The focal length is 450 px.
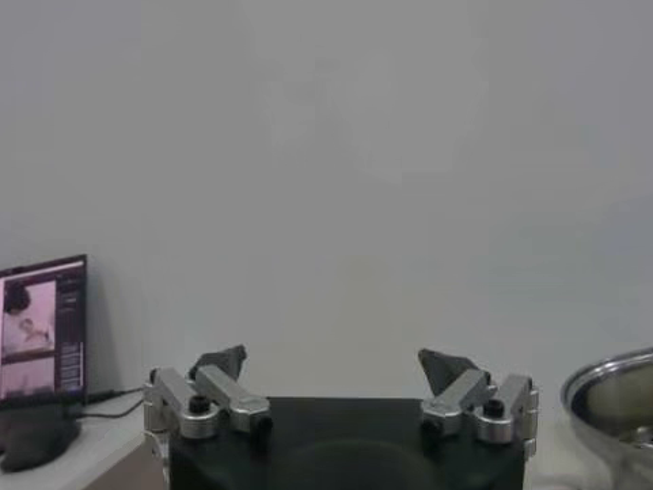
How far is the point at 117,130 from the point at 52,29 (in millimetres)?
247

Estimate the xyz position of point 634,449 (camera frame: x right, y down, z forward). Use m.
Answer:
(0.190, 0.126, 0.277)

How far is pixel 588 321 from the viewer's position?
0.617 meters

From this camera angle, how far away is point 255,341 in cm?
73.5

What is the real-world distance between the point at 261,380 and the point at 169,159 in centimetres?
41.1

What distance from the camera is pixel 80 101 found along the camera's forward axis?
2.680 ft

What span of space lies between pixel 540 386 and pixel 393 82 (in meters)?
0.491

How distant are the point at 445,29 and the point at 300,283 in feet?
1.446

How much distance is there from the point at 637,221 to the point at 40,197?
0.998 m

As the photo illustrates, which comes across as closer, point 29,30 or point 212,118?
point 212,118

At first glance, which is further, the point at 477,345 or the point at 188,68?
the point at 188,68

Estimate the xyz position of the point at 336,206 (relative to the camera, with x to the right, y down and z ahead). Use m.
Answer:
(0.014, -0.059, 0.704)

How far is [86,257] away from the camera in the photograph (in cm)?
78.6

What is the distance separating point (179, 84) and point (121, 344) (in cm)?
47.3

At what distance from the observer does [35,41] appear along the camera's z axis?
32.89 inches

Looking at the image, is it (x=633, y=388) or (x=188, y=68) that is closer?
(x=633, y=388)

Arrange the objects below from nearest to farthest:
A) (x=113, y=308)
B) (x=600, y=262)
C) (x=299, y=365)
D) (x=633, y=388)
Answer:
(x=633, y=388), (x=600, y=262), (x=299, y=365), (x=113, y=308)

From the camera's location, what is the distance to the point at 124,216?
0.798 m

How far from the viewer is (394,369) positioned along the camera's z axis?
679mm

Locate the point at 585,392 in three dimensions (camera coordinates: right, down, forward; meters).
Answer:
(0.241, 0.138, 0.418)

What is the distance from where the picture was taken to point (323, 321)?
707mm

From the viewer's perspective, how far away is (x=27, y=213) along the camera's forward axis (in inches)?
33.36

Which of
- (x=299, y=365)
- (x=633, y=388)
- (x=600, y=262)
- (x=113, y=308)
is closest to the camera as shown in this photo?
(x=633, y=388)
